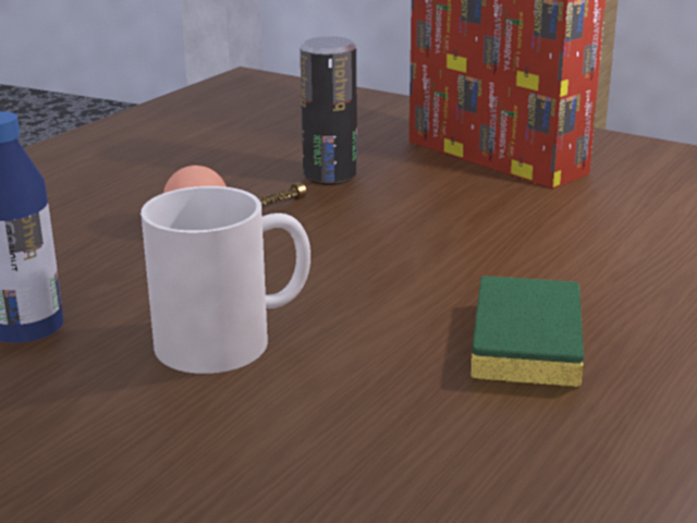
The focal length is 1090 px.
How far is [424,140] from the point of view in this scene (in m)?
1.15

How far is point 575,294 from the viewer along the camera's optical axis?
791 mm

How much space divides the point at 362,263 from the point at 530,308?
17.5 centimetres

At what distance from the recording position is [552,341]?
0.73 m

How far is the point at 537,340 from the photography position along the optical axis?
0.73m

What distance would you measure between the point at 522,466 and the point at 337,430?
0.12m

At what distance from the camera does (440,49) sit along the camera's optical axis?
109.2 centimetres

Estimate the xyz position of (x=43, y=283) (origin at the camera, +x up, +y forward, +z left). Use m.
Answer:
(-0.016, 0.774, 0.218)

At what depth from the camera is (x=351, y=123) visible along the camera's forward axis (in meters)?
1.04

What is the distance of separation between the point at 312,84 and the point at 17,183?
35.2cm

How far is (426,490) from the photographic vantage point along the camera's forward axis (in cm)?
62.6

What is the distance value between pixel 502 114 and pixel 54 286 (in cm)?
47.8

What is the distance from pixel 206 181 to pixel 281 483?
0.37 meters

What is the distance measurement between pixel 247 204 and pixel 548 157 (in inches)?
15.00

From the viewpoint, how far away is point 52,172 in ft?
3.59

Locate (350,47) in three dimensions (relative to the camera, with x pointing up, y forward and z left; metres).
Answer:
(0.197, 1.008, -0.001)

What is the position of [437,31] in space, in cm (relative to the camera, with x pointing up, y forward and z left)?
(22.8, 108.8, -8.8)

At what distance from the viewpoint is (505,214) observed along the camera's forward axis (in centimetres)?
98.8

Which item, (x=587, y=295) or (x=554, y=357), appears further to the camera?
(x=587, y=295)
